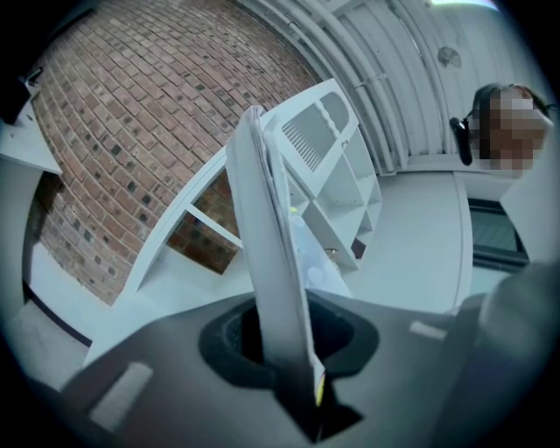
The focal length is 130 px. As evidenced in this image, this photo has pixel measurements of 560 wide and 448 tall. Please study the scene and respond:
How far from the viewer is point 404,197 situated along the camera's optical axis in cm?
112.9

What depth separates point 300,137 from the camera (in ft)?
1.30

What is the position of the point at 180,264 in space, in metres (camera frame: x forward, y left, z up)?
(0.415, 0.383, -0.155)

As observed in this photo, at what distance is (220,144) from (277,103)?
480mm

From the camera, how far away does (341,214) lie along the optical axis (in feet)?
2.71

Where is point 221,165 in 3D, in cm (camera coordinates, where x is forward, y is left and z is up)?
(27.8, 14.1, 13.6)

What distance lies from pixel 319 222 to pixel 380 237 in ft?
3.06

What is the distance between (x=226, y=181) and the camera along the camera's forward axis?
567 mm

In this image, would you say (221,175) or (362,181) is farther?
(362,181)

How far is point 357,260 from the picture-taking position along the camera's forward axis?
2.556 feet

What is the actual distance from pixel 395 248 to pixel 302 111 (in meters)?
1.24

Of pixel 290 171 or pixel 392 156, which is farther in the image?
pixel 392 156

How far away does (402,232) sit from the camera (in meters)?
0.96

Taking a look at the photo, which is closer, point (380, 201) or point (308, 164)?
point (308, 164)

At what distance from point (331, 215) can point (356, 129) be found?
1.903 ft

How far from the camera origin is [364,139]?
1210mm

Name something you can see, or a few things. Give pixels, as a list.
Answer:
- book [272, 263]
- brick wall [132, 115]

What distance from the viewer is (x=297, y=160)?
1.247 ft
